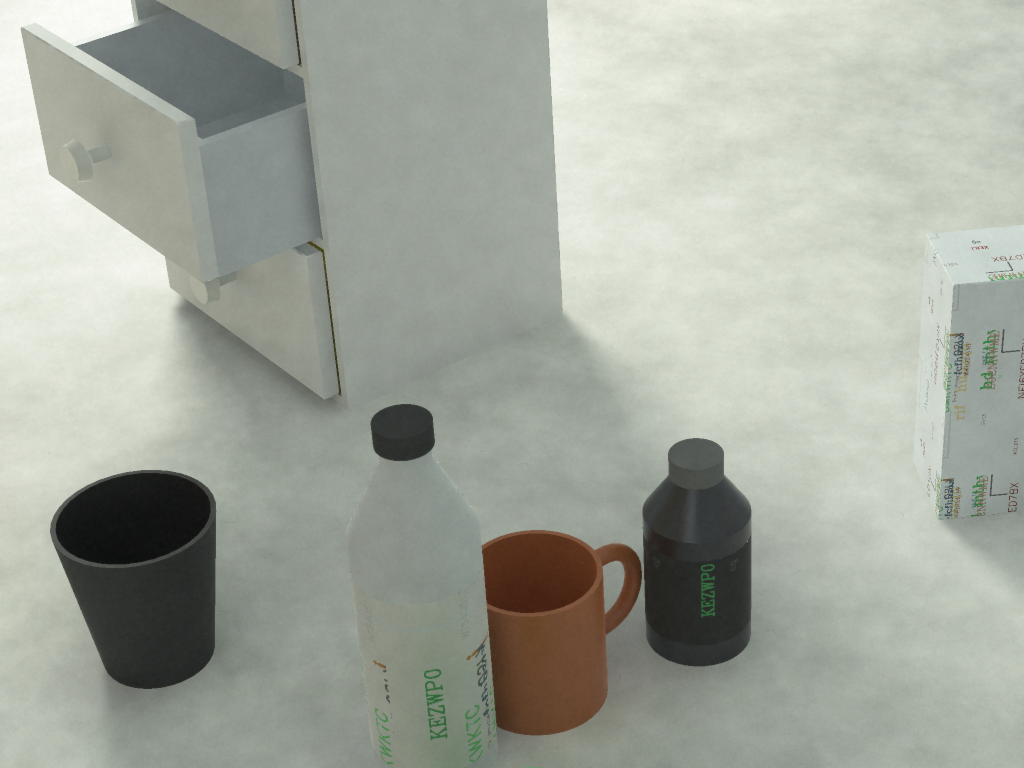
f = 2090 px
the cup at (149,599) range from camera = 1.130 m.
the bottle at (697,559) distance to camera = 1.124 m.
viewer distance to the mug at (557,644) = 1.092 m.
pixel (154,581) distance from lens = 1.123 m.
sensor-to-pixel (489,628) distance = 1.095 m.
true distance the bottle at (697,559) to the cup at (149,599) = 0.296 m.
